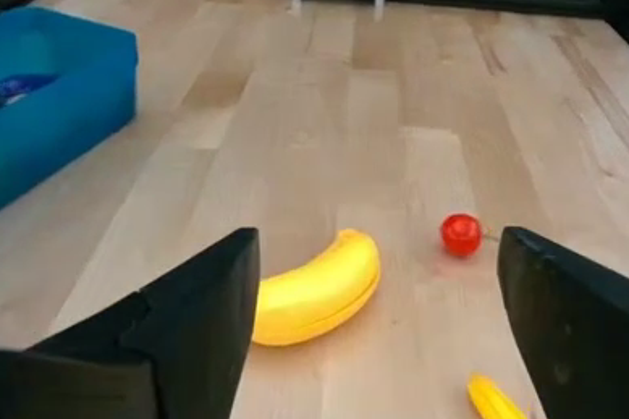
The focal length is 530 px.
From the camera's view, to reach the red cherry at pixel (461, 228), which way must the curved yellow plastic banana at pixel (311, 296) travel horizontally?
Right
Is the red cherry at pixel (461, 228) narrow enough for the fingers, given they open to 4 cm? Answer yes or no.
Yes
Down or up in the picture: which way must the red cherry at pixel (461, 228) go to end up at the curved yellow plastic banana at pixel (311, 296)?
Down
